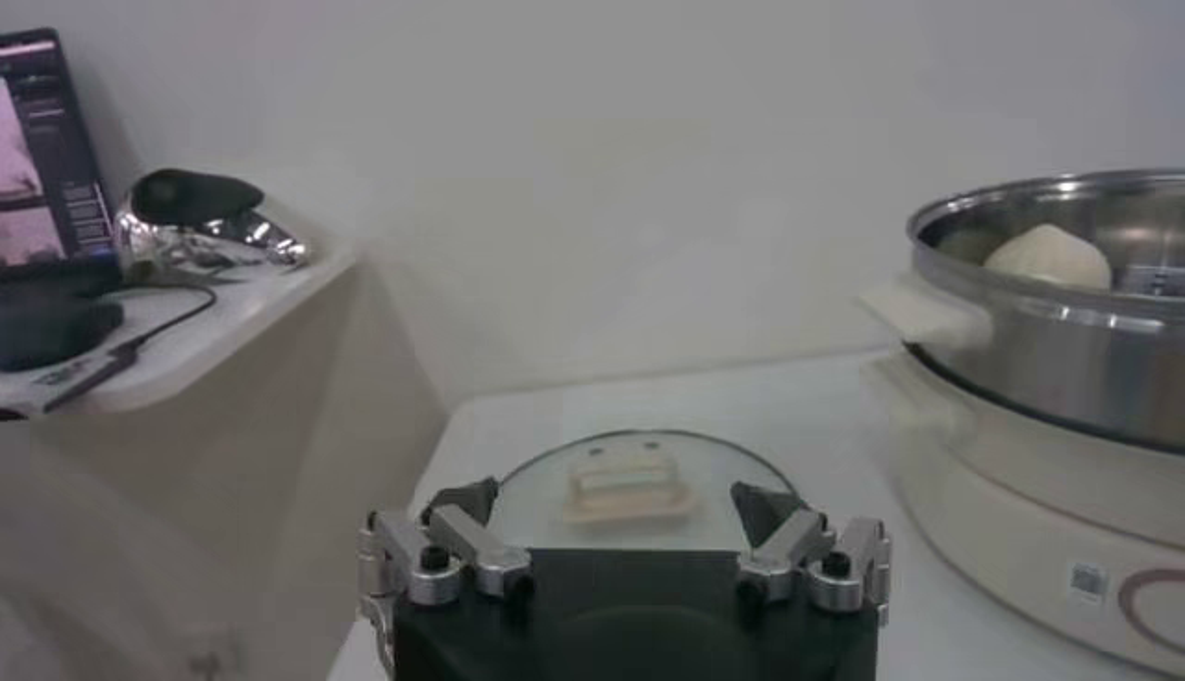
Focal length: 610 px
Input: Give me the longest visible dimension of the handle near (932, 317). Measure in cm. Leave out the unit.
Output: 7.1
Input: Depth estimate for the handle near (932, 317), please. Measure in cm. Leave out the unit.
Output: 33.6
